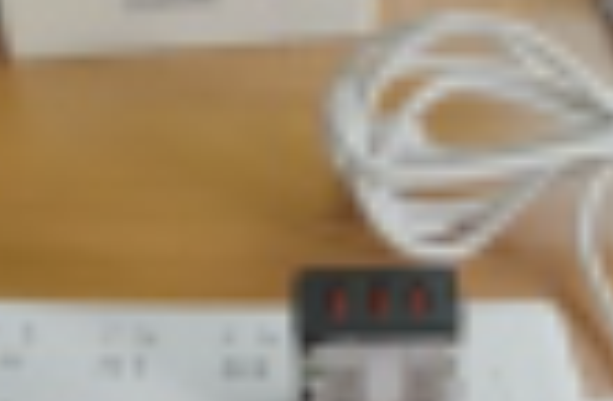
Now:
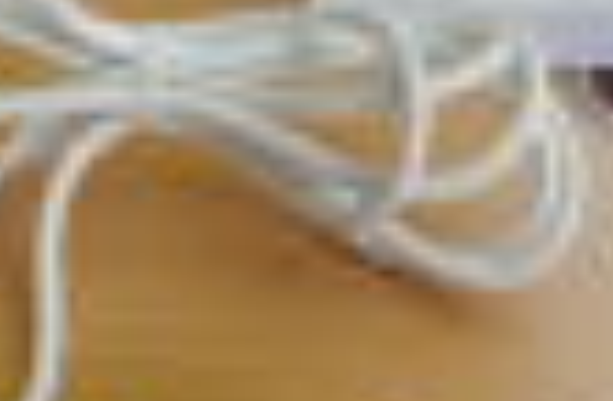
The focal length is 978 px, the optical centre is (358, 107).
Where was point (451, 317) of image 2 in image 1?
out of view
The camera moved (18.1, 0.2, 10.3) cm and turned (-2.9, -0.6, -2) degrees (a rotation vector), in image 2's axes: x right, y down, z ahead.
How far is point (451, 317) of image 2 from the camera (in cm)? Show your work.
Same point in image 1: out of view, so can't triangulate
Depth by eye ~ 27.3 cm
